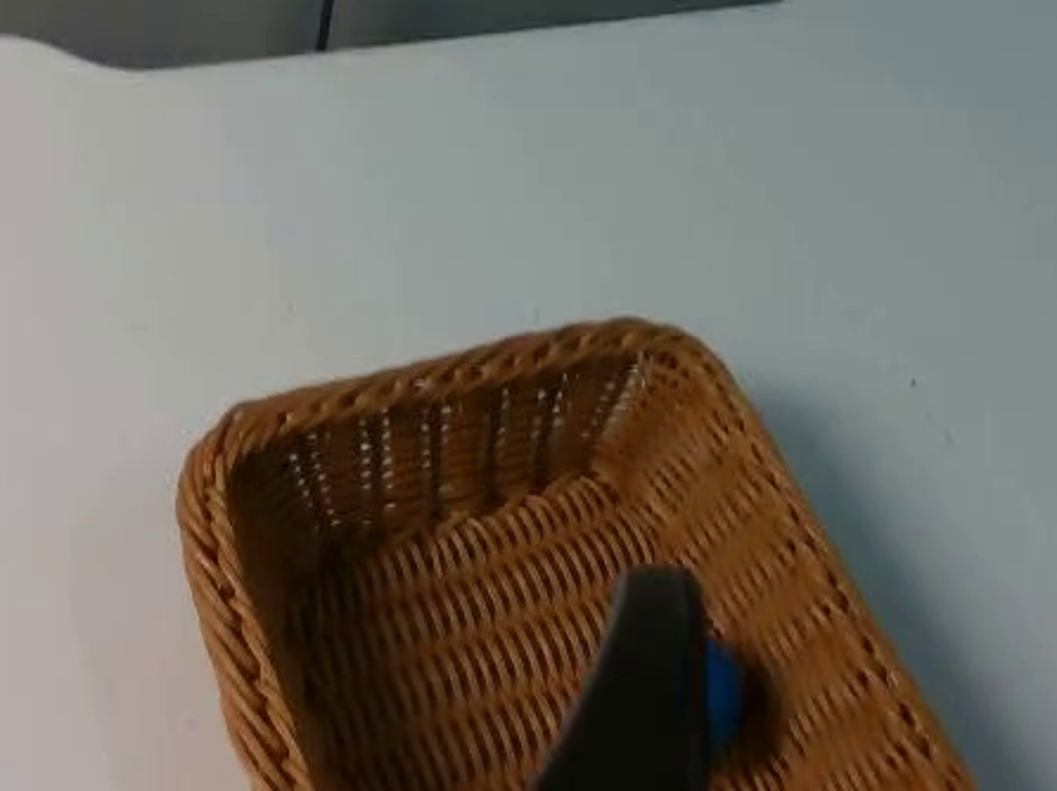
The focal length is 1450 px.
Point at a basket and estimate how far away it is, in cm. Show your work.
Position in the image: (434, 375)
Edges: (183, 555), (835, 555)
Apparent span = 835 − 183 = 652 px
Real span ≈ 20.5 cm
Depth = focal length × real span ÷ apparent span = 1450 × 20.5 ÷ 652 = 45.6 cm
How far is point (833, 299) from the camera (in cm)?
64.6
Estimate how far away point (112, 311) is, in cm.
54.7
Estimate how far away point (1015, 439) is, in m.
0.622
